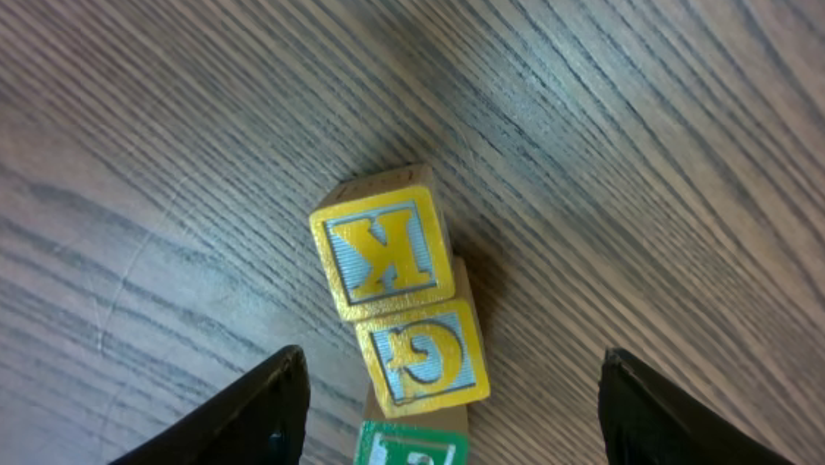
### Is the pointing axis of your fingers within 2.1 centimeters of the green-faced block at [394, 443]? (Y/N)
N.

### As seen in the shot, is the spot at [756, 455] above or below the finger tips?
Below.

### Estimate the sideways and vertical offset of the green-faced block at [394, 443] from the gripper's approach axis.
Left: 1.5 centimeters; down: 4.1 centimeters.

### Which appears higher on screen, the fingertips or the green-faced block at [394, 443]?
The fingertips.

